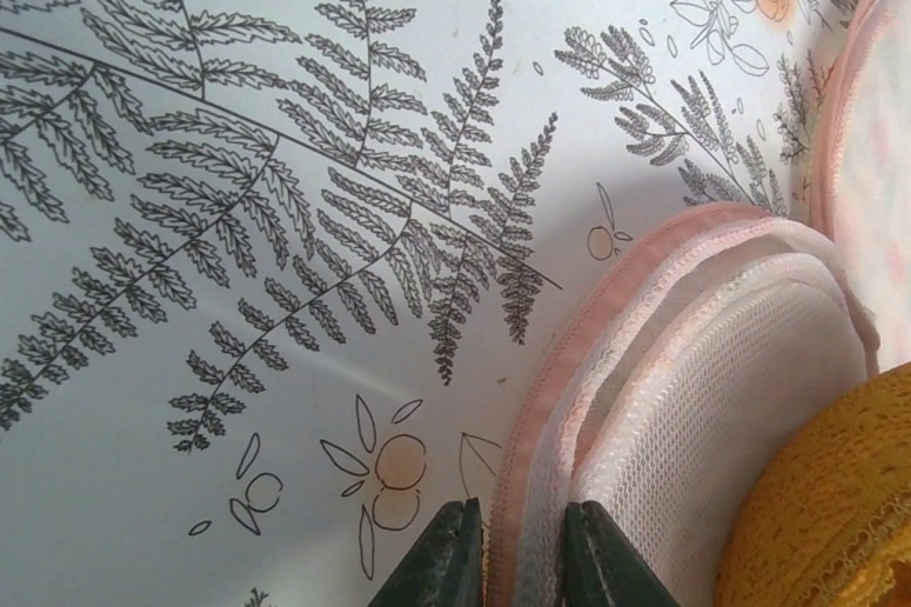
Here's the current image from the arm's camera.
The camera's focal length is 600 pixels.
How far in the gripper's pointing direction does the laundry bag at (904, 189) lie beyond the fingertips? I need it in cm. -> 18.7 cm.
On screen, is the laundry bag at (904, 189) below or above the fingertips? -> Above.
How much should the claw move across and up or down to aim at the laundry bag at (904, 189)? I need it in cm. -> 16.7 cm to the right / 1.2 cm up.
